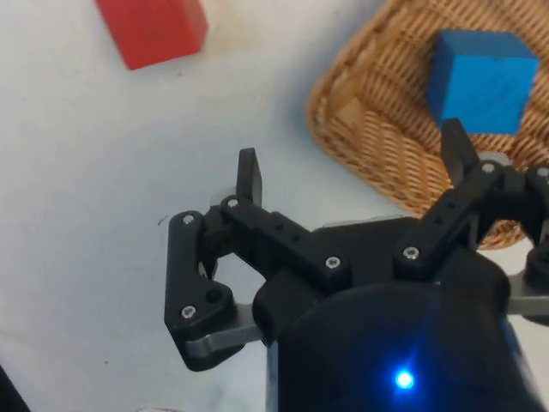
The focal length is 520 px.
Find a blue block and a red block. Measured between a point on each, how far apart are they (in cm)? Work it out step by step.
Blue block: pixel (480, 79), depth ≈ 30.9 cm
Red block: pixel (154, 30), depth ≈ 31.2 cm
Offset in the image plane ≈ 19.4 cm
Depth offset = 31.2 − 30.9 = 0.3 cm
Total distance = √(offset in the image plane² + depth offset²) = √(19.4² + 0.3²) = 19.4 cm
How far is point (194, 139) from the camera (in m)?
0.411
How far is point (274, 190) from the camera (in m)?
0.439
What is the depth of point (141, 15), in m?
0.307
